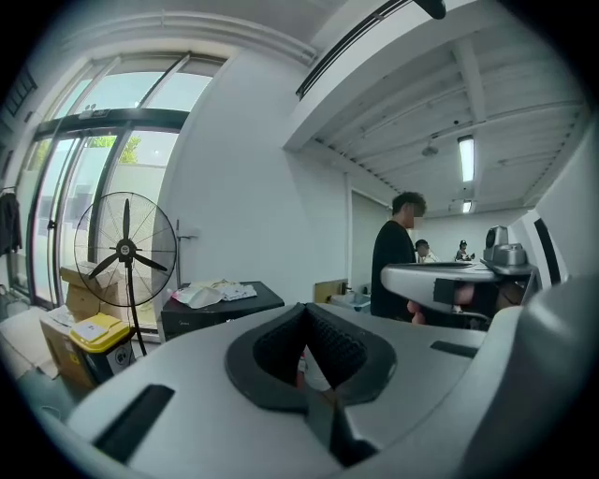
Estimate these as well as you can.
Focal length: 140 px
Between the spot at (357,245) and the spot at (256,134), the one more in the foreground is the spot at (256,134).
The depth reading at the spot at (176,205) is 3 feet.
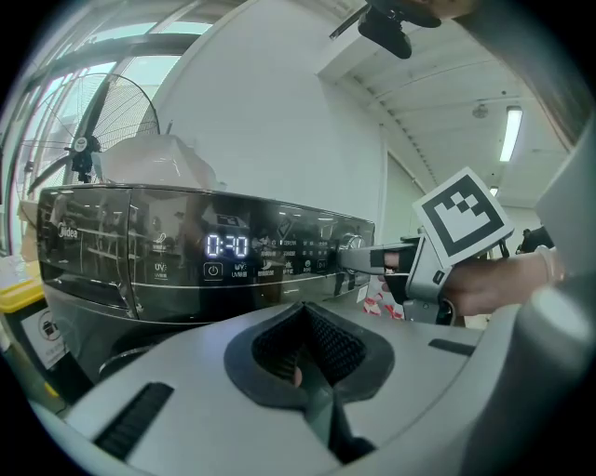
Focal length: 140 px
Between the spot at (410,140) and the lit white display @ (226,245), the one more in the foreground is the lit white display @ (226,245).
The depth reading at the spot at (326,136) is 4 feet.
